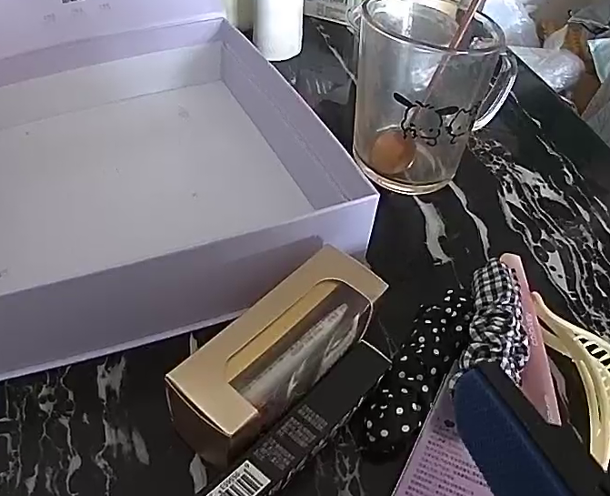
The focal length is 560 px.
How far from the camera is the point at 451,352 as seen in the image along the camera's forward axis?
0.252m

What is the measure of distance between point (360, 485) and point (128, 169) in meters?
0.240

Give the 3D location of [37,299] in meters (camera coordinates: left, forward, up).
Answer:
(0.110, 0.213, -0.023)

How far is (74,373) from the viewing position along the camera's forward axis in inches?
9.69

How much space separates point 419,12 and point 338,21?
0.225 m

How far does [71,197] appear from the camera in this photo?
323 mm

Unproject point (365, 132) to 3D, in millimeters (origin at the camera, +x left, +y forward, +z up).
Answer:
(-38, 336, 70)

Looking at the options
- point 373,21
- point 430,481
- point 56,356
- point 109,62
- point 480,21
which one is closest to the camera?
point 430,481

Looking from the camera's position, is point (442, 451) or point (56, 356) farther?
point (56, 356)

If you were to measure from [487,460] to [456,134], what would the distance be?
249 mm

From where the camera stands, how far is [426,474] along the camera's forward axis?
8.40 inches

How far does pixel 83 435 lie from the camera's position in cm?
22.5

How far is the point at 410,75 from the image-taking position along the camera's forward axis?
11.35 inches

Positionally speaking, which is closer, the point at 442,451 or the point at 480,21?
the point at 442,451

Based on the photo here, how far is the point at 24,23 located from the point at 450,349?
0.349 m

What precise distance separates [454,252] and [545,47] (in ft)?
6.337

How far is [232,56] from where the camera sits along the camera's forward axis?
0.395 meters

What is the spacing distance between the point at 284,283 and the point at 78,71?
246 millimetres

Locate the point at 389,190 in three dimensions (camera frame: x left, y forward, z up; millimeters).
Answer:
(-55, 358, 36)

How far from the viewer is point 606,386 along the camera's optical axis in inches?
9.66

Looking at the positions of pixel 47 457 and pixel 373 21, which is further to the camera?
pixel 373 21

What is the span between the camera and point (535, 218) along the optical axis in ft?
1.156

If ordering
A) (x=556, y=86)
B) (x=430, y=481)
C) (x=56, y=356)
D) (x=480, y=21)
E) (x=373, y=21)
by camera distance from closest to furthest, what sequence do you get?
(x=430, y=481) < (x=56, y=356) < (x=373, y=21) < (x=480, y=21) < (x=556, y=86)
